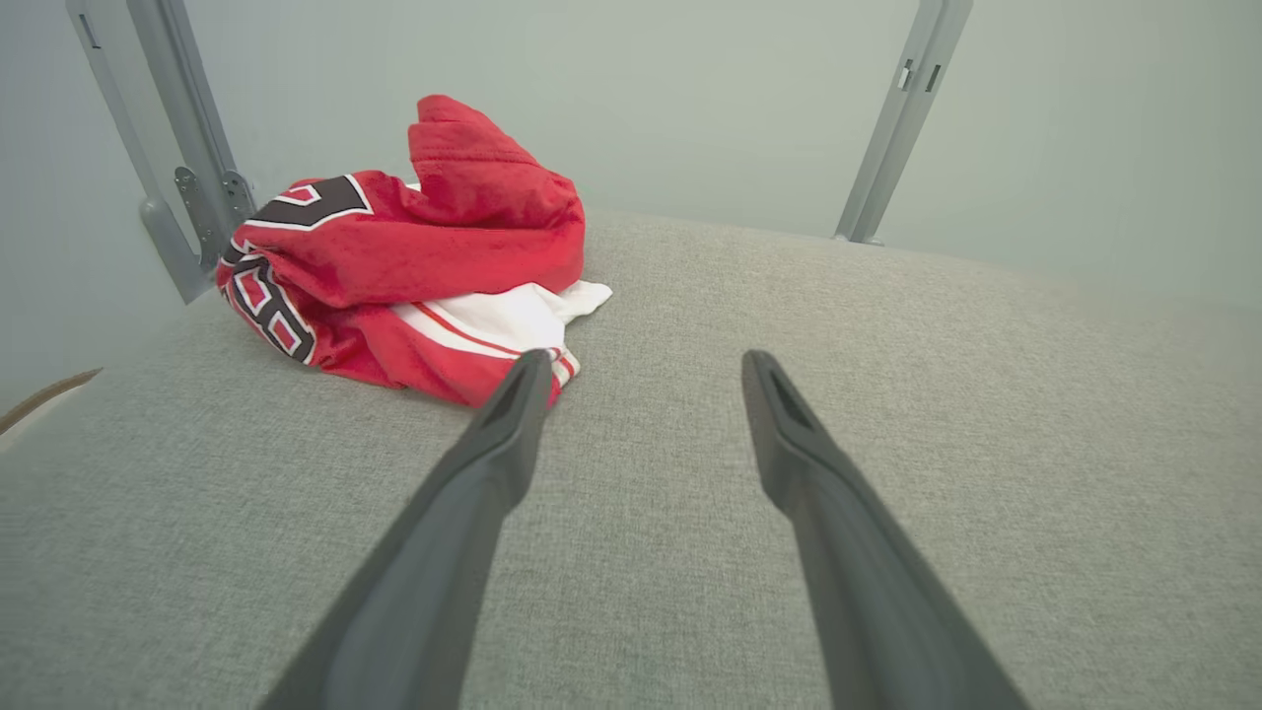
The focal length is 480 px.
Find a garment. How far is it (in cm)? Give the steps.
Pixel: (400, 282)
Edges: (349, 376), (523, 149)
Span in pixels = √((523 − 349)² + (376 − 149)²) = 286 px
Real span ≈ 14.0 cm
Distance from the camera = focal length × real span / span in pixels = 480 × 14.0 / 286 = 23.5 cm
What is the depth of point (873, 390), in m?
0.253
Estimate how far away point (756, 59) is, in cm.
62.4
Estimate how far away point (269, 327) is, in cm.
21.6
